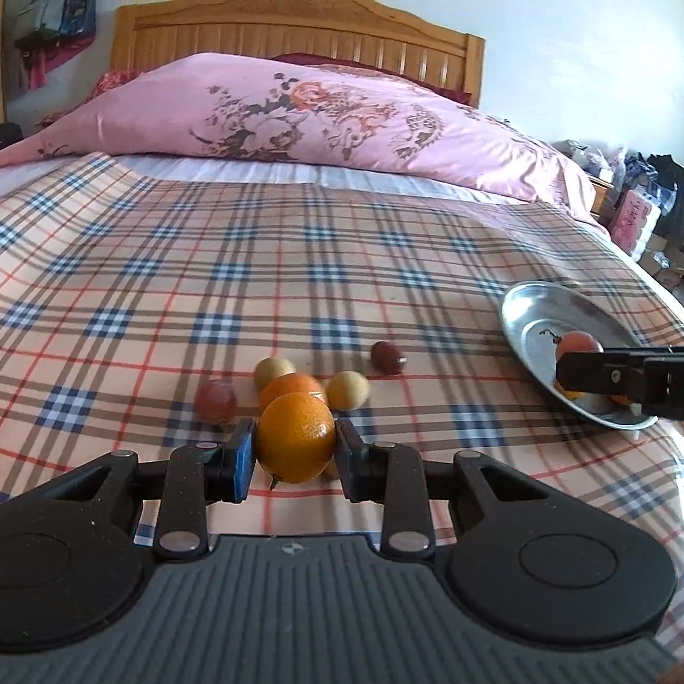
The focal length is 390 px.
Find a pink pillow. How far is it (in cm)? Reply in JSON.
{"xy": [200, 105], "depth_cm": 72.7}
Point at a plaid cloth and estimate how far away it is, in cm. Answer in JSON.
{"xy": [62, 326], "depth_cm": 30.9}
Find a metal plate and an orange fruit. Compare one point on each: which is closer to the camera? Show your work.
Metal plate: pixel (533, 307), depth: about 37.6 cm
Orange fruit: pixel (296, 428), depth: about 13.4 cm
Depths: 13.4 < 37.6
Answer: orange fruit
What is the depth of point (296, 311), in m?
0.35
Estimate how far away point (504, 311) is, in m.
0.34
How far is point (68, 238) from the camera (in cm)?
43.4
